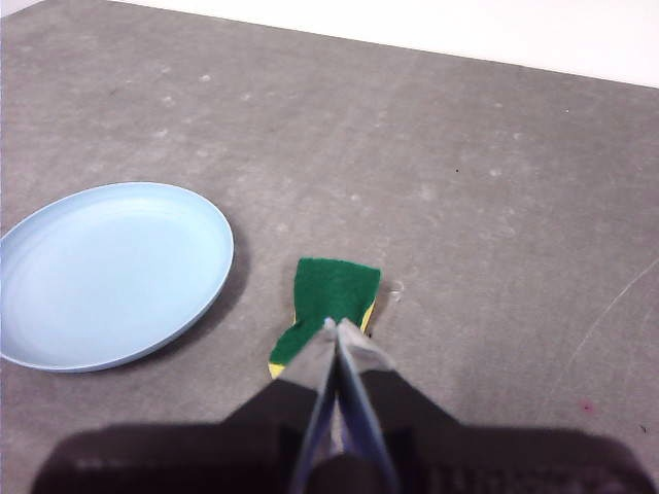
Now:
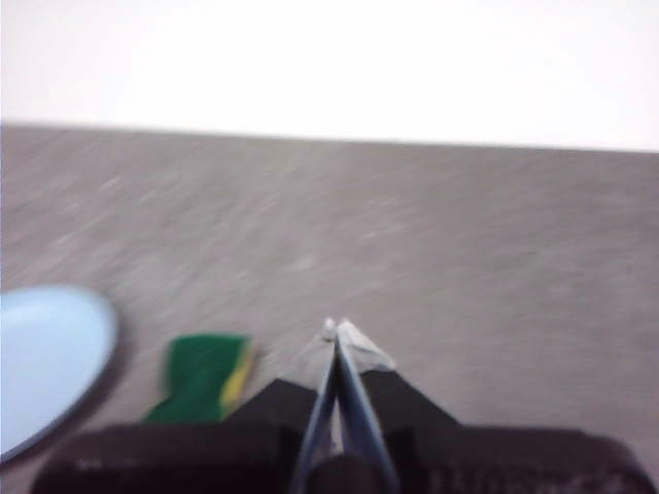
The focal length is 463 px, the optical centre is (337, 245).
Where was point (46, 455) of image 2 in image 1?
[169, 362]
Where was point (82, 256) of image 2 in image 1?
[186, 155]
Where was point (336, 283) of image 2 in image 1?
[462, 221]
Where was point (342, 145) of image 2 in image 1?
[458, 64]
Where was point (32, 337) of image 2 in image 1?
[143, 234]
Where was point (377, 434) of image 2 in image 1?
on the gripper
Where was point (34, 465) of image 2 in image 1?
[157, 372]
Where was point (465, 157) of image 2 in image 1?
[602, 95]
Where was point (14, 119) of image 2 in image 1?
out of view
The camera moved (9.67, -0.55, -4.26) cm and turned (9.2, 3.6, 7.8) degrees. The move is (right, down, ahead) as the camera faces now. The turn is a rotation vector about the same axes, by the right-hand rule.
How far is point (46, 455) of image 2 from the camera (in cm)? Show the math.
Same point in image 1: (169, 362)
Lens distortion: small
Without the rotation = (169, 362) rotated by (-9.2, -3.6, -7.8) degrees = (148, 476)
Parallax in x = 148 - 46 = 102 px
Pixels from centre = 148 - 337 = -189 px
Depth = (focal length * move right - pixels from centre * move ahead) / parallax = (463 * 9.67 - (-189) * (-4.26)) / 102 = (4477.21 - 805.14) / 102 = 3672.07 / 102 = 36.0 cm
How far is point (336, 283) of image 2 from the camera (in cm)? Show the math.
Same point in image 1: (462, 221)
Lens distortion: small
Without the rotation = (462, 221) rotated by (-9.2, -3.6, -7.8) degrees = (432, 281)
Parallax in x = 432 - 336 = 96 px
Pixels from centre = 432 - 337 = 95 px
Depth = (focal length * move right - pixels from centre * move ahead) / parallax = (463 * 9.67 - 95 * (-4.26)) / 96 = (4477.21 - (-404.7)) / 96 = 4881.91 / 96 = 50.9 cm
